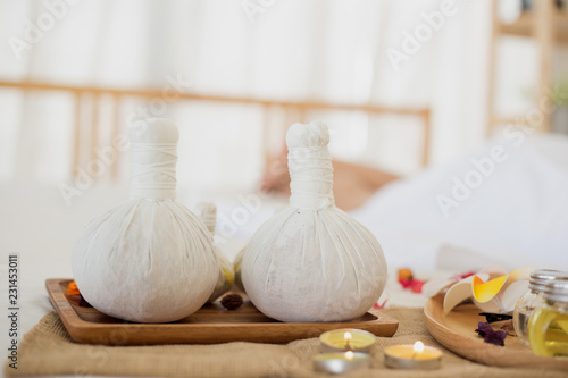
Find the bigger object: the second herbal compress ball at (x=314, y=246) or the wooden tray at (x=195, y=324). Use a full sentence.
Between the wooden tray at (x=195, y=324) and the second herbal compress ball at (x=314, y=246), the bigger item is the wooden tray.
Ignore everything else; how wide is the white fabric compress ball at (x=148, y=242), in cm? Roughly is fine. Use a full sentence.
Measured across, the white fabric compress ball at (x=148, y=242) comes to 10 cm.
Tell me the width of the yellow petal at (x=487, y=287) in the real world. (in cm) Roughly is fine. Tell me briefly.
The yellow petal at (x=487, y=287) measures 3 cm across.
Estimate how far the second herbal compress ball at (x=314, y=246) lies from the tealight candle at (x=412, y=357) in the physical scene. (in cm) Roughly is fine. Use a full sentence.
The actual distance between the tealight candle at (x=412, y=357) and the second herbal compress ball at (x=314, y=246) is close to 11 cm.
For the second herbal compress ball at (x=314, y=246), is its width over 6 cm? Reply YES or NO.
YES
